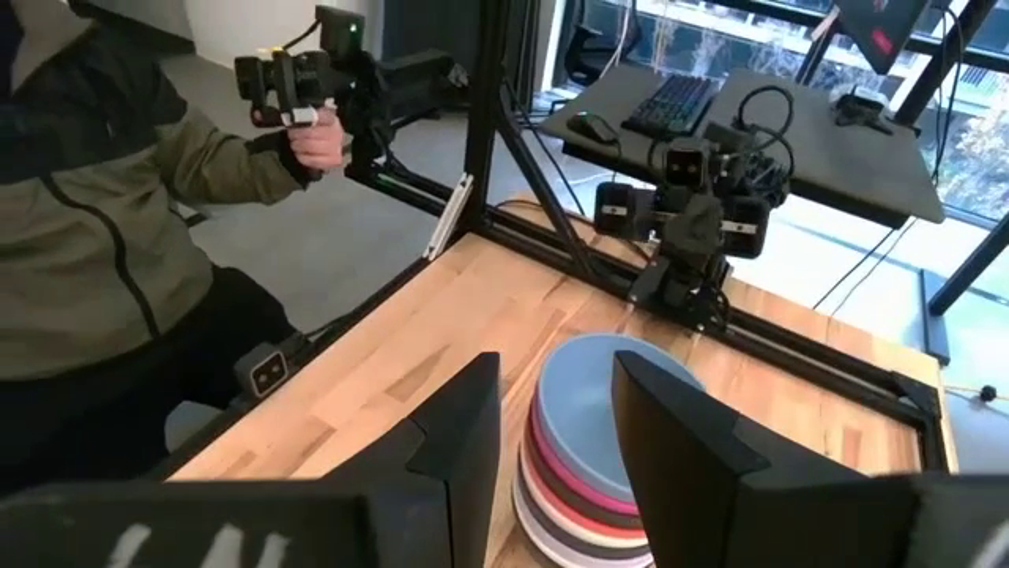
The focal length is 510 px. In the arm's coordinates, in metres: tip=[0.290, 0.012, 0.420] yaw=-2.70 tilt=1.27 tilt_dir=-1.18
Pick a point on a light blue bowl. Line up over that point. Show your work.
Light blue bowl: pixel (576, 379)
Going straight down, the gripper lands: below the picture
Gap right in the picture: about 0.080 m
Gap up in the picture: about 0.209 m
Picture right, in the arm's axes = (cos(yaw), sin(yaw)) = (cos(-2.70), sin(-2.70)) = (-0.904, -0.427)
Picture up, in the arm's axes = (-sin(yaw), cos(yaw)) = (0.427, -0.904)
Move = gap right * picture right + gap up * picture up = 0.080 * (-0.904, -0.427) + 0.209 * (0.427, -0.904) = (0.017, -0.223) m
Goal = tip + move = (0.290, 0.012) + (0.017, -0.223) = (0.307, -0.211) m
Length of the move = sqrt(0.017^2 + (-0.223)^2) = 0.224 m
Lined up already (within 0.02 m)? 0.224 >= 0.02, so no
